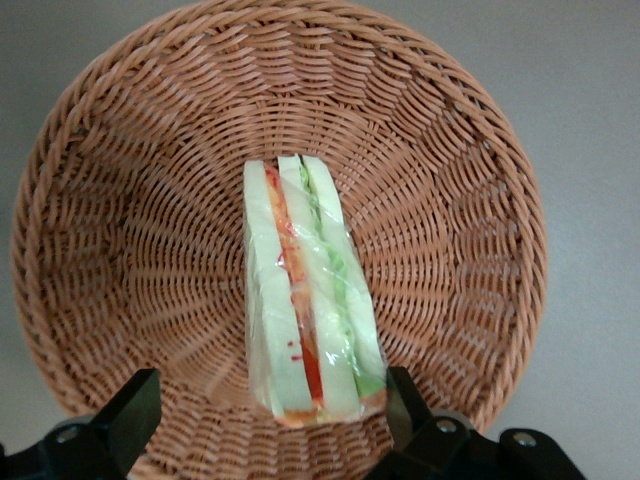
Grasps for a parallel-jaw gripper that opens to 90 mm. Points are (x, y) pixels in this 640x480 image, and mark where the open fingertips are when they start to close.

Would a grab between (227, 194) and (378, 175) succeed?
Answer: No

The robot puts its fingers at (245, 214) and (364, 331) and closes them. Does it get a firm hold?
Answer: No

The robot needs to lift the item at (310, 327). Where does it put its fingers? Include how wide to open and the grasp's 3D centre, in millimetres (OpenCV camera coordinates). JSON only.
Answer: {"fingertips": [[223, 279], [390, 268]], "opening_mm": 78, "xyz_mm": [-8, 13, 180]}

